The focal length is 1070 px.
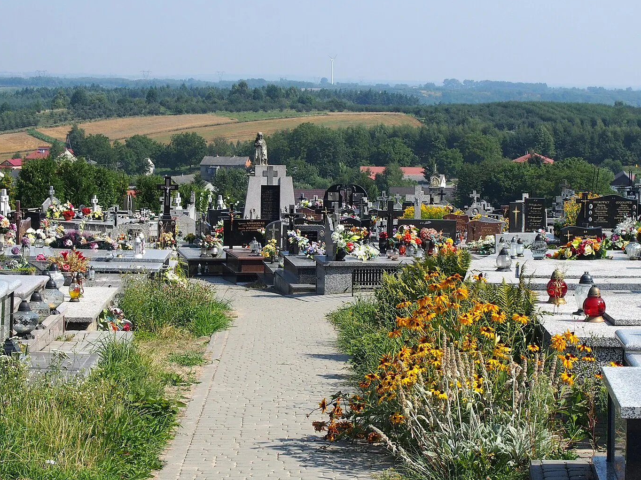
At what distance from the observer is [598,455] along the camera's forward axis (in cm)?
696

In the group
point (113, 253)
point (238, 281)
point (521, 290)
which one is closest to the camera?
point (521, 290)

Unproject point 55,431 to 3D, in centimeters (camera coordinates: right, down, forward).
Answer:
(-183, 133, 747)

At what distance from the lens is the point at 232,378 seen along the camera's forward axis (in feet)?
37.6

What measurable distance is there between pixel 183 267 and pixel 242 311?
7240 mm

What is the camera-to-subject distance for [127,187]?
6276 cm

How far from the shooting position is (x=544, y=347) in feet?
31.1

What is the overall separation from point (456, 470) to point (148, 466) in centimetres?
216

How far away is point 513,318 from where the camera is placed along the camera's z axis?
30.6 feet

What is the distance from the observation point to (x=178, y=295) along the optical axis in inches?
611

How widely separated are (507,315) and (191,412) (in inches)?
117

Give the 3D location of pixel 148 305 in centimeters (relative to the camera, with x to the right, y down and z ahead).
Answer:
(-232, 89, 1456)

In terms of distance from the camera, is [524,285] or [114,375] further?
[524,285]

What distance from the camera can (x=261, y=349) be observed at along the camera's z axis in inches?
533

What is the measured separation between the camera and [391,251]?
2098 centimetres

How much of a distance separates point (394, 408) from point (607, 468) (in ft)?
6.89

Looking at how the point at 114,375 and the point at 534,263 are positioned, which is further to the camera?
the point at 534,263

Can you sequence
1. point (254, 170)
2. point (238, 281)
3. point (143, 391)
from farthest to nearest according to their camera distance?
point (254, 170) → point (238, 281) → point (143, 391)

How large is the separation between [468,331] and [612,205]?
22684 millimetres

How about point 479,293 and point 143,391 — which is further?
point 479,293

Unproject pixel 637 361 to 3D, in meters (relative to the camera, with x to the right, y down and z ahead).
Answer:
(2.23, 0.86, 7.43)

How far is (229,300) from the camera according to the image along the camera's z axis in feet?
62.3

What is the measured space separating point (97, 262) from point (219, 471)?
457 inches
